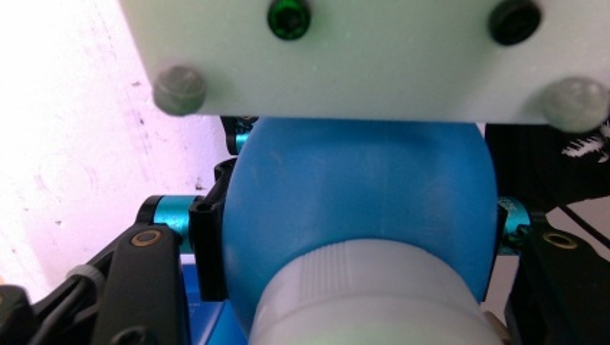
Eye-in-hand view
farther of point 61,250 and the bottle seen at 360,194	point 61,250
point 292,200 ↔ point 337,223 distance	1.1 cm
